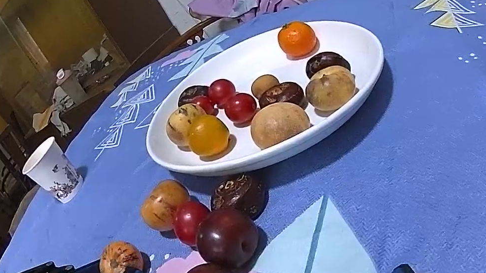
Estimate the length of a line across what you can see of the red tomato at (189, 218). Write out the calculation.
Physical size ≈ 3.1 cm
Edges: (180, 240), (197, 201)
Size in pixels = √((197 - 180)² + (240 - 201)²) = 43 px
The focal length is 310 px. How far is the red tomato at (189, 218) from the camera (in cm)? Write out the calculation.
Depth = focal length · physical size / size in pixels = 310 · 3.1 / 43 = 22.3 cm
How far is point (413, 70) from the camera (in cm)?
26.1
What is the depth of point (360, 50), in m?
0.28
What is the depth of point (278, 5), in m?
0.86
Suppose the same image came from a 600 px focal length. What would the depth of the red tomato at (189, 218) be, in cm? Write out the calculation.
Depth = focal length · physical size / size in pixels = 600 · 3.1 / 43 = 43.3 cm
